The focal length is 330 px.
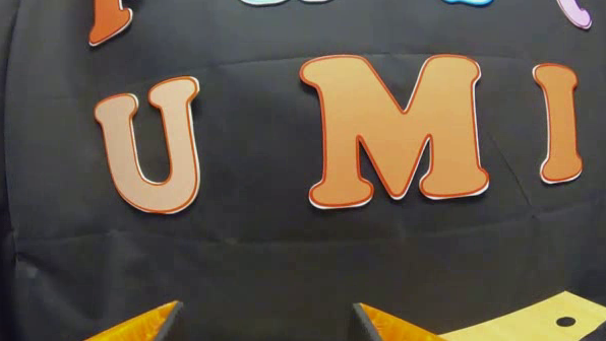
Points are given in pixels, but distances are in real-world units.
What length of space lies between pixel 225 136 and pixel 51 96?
1.592 ft

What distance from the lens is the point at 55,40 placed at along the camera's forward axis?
0.606 metres

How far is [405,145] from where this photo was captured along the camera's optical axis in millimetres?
559

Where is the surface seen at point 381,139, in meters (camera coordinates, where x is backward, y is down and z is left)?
(-0.560, -0.062, -0.140)

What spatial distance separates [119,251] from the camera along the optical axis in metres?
0.593

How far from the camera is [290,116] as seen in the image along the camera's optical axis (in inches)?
22.84

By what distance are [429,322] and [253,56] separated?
27.87 inches

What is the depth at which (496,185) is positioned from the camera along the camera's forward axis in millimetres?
561

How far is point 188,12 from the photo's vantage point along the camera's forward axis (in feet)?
1.929

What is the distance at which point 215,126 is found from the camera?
1.914ft

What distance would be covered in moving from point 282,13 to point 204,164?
1.226ft

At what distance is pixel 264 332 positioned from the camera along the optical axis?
58.7cm

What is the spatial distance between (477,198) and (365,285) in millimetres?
285

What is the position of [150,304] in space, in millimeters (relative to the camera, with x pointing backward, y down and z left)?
(-587, 331, 318)

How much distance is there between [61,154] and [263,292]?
57.1 centimetres

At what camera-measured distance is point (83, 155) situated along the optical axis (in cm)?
59.9

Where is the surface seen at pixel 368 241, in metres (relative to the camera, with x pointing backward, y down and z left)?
(-0.576, 0.146, -0.122)

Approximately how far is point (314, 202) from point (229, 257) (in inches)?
7.88
